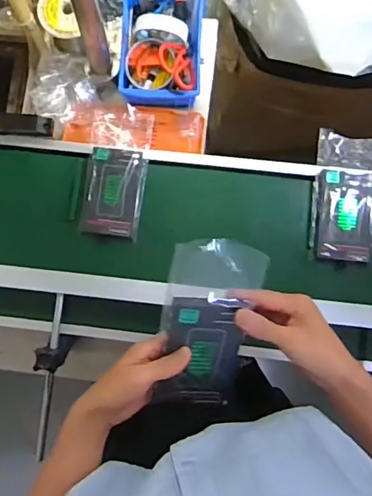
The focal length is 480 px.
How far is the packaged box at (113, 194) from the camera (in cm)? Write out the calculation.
Endpoints: (120, 149), (107, 235)
Actual span ≈ 13.5 cm
Apparent span = √((120 − 107)² + (235 − 149)²) = 87 px
Distance = focal length × actual span ÷ apparent span = 480 × 13.5 ÷ 87 = 74.5 cm
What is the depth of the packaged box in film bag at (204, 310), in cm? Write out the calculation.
Endpoints: (226, 238), (188, 401)
Actual span ≈ 17.1 cm
Apparent span = √((226 − 188)² + (401 − 238)²) = 167 px
Distance = focal length × actual span ÷ apparent span = 480 × 17.1 ÷ 167 = 49.1 cm
